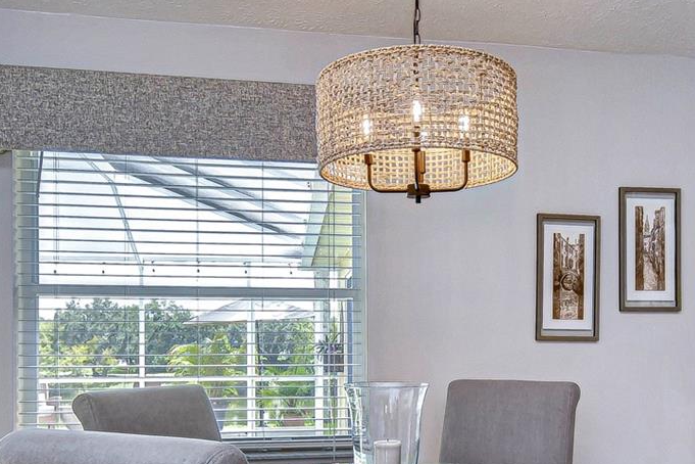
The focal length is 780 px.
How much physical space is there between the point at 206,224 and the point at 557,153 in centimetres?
152

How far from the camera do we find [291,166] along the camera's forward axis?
3.25 m

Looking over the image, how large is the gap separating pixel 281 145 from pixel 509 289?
1123 millimetres

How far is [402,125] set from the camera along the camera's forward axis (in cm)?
183

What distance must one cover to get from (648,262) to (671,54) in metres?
0.94

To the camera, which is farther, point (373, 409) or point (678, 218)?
point (678, 218)

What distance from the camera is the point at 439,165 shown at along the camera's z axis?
7.23ft

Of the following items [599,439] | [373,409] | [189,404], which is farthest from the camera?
[599,439]

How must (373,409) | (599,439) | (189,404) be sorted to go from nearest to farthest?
(373,409)
(189,404)
(599,439)

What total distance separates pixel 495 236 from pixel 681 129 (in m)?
1.02

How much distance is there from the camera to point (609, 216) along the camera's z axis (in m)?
3.38

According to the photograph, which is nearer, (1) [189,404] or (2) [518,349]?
(1) [189,404]

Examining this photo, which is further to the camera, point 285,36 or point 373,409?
point 285,36

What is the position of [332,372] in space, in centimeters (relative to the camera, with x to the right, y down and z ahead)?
(-5, 58, 317)

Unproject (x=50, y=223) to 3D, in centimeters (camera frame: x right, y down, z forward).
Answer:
(-112, -2, 313)

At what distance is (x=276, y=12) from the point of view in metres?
3.20

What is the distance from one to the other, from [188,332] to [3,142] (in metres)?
0.95

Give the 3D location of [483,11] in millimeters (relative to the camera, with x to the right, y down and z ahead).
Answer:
(556, -868, 3193)

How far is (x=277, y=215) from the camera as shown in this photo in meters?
3.23

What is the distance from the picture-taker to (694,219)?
343 centimetres

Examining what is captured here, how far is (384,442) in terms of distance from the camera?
2044mm

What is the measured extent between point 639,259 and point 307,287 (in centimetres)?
147

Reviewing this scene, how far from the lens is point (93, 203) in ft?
10.3
